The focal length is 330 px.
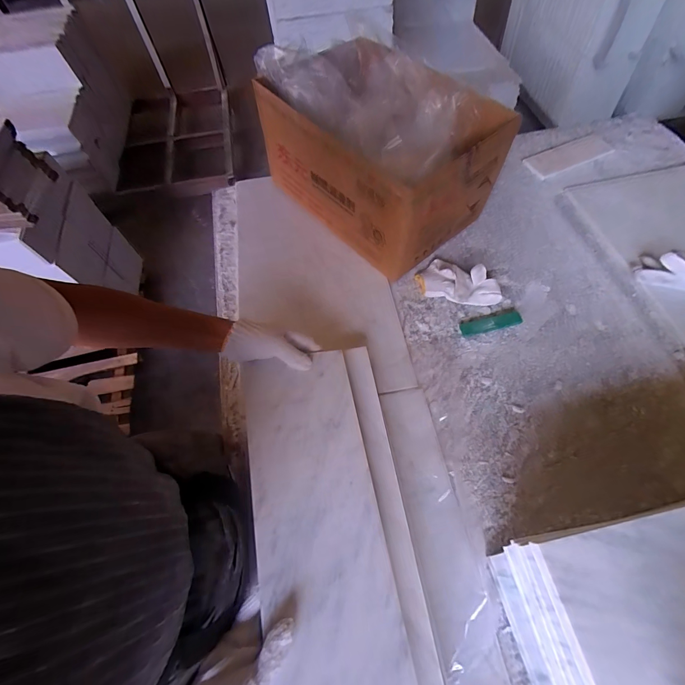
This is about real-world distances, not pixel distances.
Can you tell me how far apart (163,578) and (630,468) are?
0.624 metres

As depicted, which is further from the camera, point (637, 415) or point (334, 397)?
point (637, 415)

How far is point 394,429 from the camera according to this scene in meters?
0.533

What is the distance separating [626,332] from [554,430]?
25.2 cm

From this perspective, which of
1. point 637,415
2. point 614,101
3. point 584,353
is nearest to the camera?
point 637,415

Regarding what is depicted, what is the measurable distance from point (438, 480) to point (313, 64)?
2.553ft

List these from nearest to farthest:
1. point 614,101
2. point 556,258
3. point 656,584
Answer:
point 656,584 → point 556,258 → point 614,101

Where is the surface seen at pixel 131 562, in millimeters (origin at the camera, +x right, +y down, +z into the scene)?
(-134, 139, 211)

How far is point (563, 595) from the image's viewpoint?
0.329 metres

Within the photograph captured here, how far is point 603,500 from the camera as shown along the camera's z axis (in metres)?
0.485

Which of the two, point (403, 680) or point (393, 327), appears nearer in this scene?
point (403, 680)

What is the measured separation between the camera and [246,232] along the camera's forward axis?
814mm

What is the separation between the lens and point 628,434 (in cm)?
52.6

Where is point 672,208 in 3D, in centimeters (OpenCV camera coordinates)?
(72.9, -29.6, 73.4)

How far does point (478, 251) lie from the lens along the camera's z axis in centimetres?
70.4

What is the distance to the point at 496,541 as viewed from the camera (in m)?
0.467

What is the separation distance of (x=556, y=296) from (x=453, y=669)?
24.10 inches

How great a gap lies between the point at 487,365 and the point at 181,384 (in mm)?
1328

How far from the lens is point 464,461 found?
1.699ft

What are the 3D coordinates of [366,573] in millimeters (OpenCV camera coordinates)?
(28, 269, 387)

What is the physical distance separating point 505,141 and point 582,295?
1.061 feet

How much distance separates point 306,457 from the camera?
43.2 centimetres
